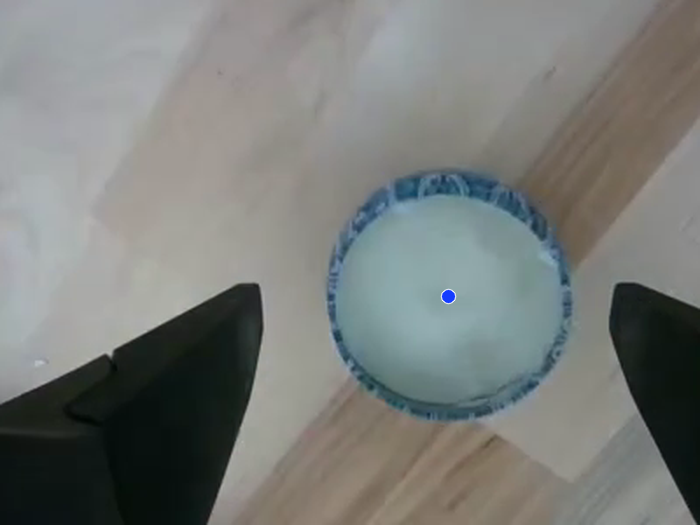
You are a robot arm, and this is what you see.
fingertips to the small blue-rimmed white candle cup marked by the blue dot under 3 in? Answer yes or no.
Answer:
Yes.
